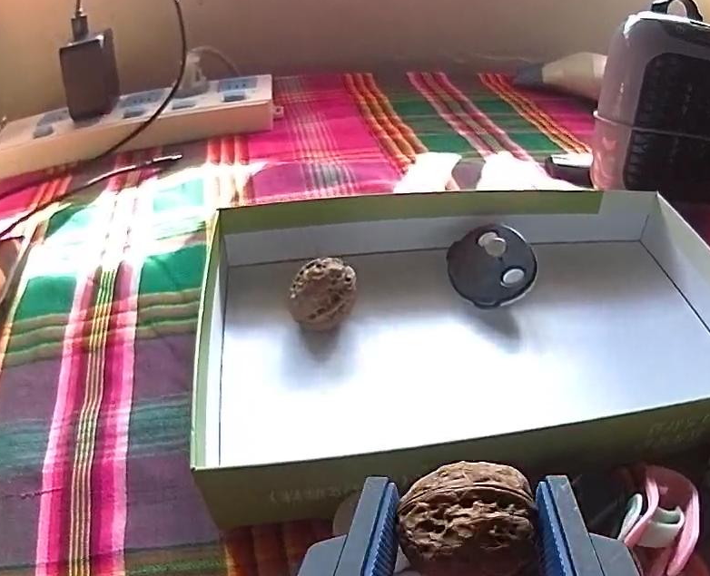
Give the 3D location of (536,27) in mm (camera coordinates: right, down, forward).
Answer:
(190, -302, 564)

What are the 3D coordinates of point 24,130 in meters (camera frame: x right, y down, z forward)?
(-0.290, -0.140, 0.409)

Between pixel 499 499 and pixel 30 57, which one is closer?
pixel 499 499

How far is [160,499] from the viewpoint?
18.3 cm

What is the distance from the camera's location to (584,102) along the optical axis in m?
0.51

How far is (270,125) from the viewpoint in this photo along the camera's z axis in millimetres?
424

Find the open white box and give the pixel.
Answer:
(430, 452)

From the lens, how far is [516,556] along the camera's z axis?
0.10 meters

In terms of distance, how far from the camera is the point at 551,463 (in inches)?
6.74

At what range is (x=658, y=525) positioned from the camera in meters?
0.14

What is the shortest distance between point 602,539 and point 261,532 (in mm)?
123

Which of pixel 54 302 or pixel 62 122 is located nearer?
pixel 54 302

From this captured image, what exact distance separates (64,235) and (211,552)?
9.26 inches

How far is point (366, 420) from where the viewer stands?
0.21m

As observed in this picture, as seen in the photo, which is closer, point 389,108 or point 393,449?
point 393,449

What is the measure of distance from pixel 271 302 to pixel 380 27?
404mm

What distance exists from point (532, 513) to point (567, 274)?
0.20 m

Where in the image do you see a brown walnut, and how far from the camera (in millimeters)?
(467, 522), 98 millimeters

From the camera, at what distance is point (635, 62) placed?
0.914 ft
